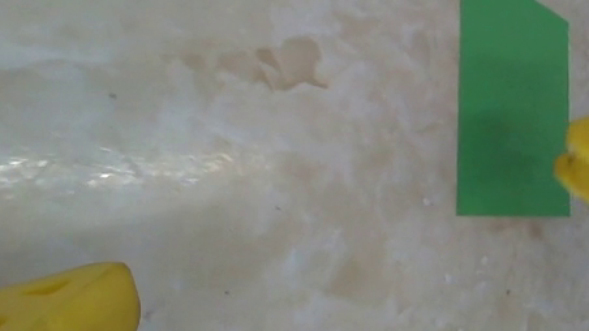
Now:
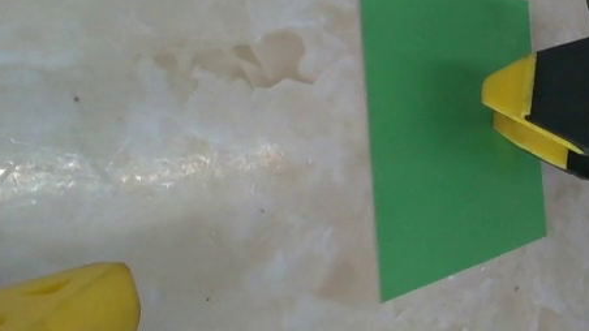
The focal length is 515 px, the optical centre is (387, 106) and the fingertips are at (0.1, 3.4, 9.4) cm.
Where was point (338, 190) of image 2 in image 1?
[348, 192]
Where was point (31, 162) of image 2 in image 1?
[71, 155]
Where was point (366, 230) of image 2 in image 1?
[373, 230]
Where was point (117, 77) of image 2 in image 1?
[150, 76]
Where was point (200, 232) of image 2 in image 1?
[220, 227]
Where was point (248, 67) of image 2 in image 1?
[269, 70]
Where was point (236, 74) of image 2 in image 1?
[258, 77]
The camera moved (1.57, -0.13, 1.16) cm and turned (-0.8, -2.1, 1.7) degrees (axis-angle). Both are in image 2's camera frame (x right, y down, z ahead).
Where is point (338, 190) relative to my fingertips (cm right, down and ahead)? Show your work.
In image 1: (348, 192)
Lens distortion: small
With the camera's turn undone = (348, 192) rotated by (0.8, 2.1, -1.7) degrees = (369, 185)
Parallax in x = 369 - 338 = 31 px
Pixels from centre = 369 - 387 = -18 px
Depth = (focal length × move right - pixels from centre × move ahead) / parallax = (515 × 1.57 - (-18) × 1.16) / 31 = (808.55 - (-20.88)) / 31 = 829.43 / 31 = 26.8 cm
Right of the camera = (x - centre x) × depth / focal length = (338 - 387) × 26.8 / 515 = -2.5 cm
Down from the camera = (y - centre y) × depth / focal length = (190 - 106) × 26.8 / 515 = 4.4 cm
From the fingertips = (right, down, depth) - fingertips = (-2.5, 4.4, 26.8) - (0.1, 3.4, 9.4) = (-2.6, 1.0, 17.4) cm
Between the fingers? no
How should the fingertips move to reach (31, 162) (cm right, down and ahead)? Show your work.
In image 1: (71, 155)
Lens distortion: small
With the camera's turn undone = (71, 155) rotated by (0.8, 2.1, -1.7) degrees = (98, 156)
Parallax in x = 98 - 31 = 67 px
Pixels from centre = 98 - 387 = -289 px
Depth = (focal length × move right - pixels from centre × move ahead) / parallax = (515 × 1.57 - (-289) × 1.16) / 67 = (808.55 - (-335.24)) / 67 = 1143.79 / 67 = 17.1 cm
Right of the camera ≈ -12.0 cm
Down from the camera ≈ 1.9 cm
From the fingertips = (right, down, depth) - fingertips = (-12.0, 1.9, 17.1) - (0.1, 3.4, 9.4) = (-12.1, -1.5, 7.7) cm
Between the fingers? no
